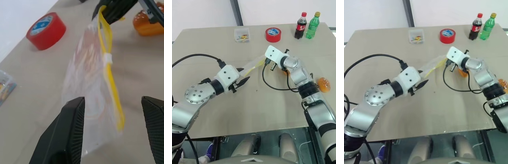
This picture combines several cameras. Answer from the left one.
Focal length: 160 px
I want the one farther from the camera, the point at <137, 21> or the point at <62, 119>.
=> point at <137, 21>
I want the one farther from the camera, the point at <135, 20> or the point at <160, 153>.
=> point at <135, 20>
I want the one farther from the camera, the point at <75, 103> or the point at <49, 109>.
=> point at <49, 109>
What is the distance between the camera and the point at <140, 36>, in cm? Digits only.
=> 28
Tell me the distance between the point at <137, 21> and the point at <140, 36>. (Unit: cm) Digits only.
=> 3
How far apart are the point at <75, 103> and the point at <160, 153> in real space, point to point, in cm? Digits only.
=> 5
